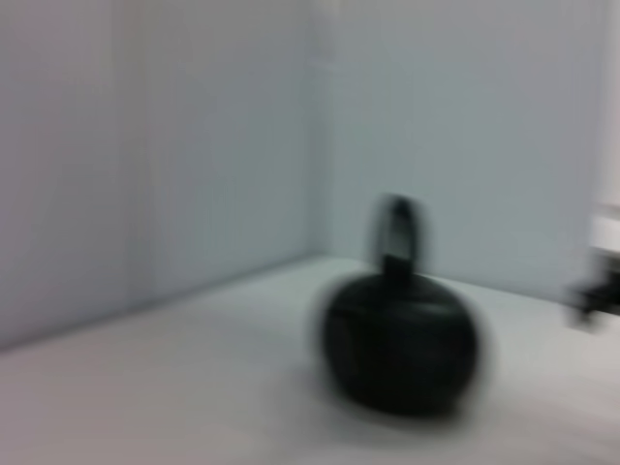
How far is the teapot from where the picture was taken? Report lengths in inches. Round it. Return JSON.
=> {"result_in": 16}
